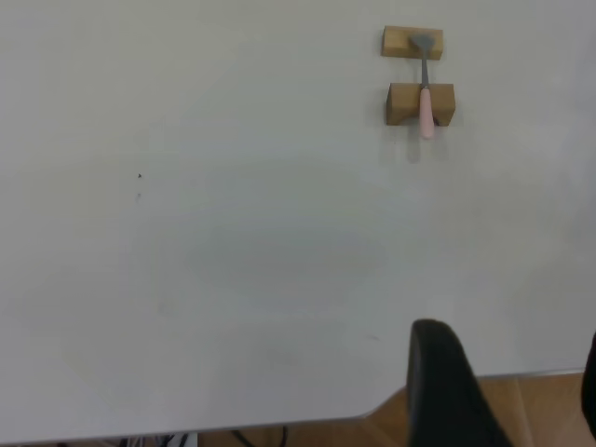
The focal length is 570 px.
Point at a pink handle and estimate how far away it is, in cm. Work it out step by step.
Location: (426, 123)
Endpoints: (426, 88), (426, 138)
Span in the image = 138 - 88 = 50 px
Real span: about 4.5 cm
Distance from the camera = focal length * real span / span in the image = 570 * 4.5 / 50 = 51.3 cm
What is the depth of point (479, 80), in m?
0.57
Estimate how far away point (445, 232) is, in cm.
50.0
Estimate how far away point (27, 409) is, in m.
0.44
